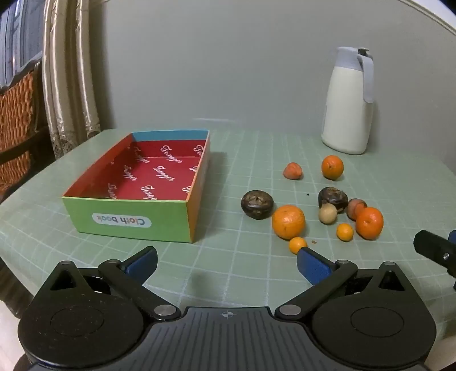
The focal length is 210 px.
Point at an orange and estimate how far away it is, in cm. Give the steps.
Location: (288, 219)
Edge pixels: (288, 205), (288, 239)
Size in pixels = 239 − 205 = 34 px
Actual size ≈ 3.9 cm
Depth = focal length × actual size / size in pixels = 210 × 3.9 / 34 = 24.1 cm
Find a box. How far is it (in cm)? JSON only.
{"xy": [143, 189], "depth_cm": 32.3}
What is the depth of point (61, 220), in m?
0.252
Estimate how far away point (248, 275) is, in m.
0.200
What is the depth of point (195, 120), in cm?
64.3
